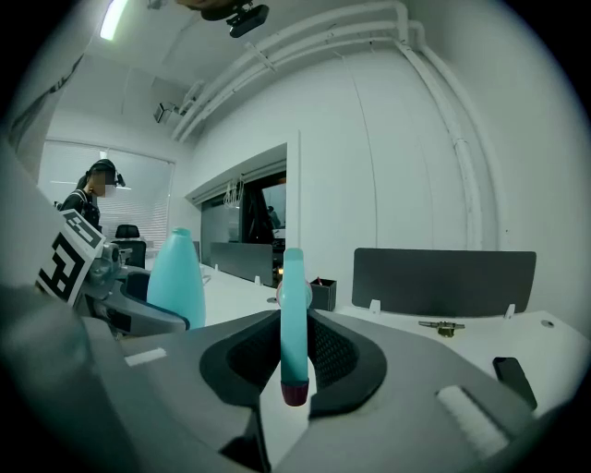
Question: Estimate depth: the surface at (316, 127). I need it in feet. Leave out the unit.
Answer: 2.7

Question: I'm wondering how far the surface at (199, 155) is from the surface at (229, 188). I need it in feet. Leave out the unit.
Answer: 3.5

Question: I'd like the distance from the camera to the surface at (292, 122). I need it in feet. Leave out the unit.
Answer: 3.0

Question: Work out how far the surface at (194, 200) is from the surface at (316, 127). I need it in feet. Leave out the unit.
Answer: 7.6

